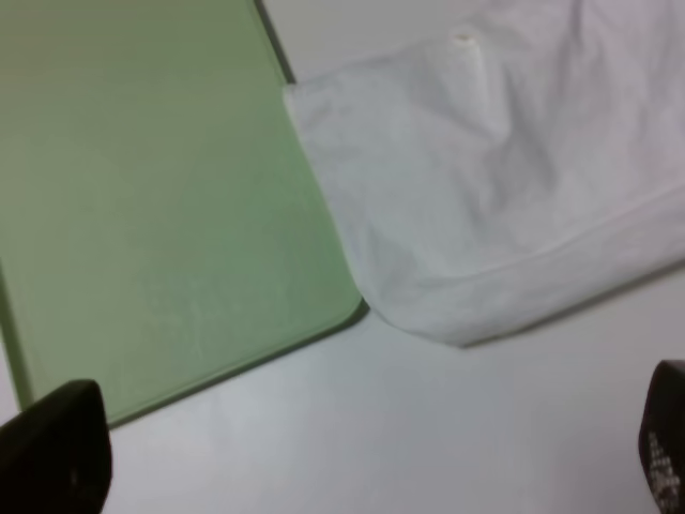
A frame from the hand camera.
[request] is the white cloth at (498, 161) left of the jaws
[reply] nope
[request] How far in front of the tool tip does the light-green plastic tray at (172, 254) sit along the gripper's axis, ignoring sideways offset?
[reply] 32.8 centimetres
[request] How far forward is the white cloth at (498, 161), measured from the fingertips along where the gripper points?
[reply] 33.7 centimetres
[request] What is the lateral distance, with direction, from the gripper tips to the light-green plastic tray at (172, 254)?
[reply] 12.8 centimetres left
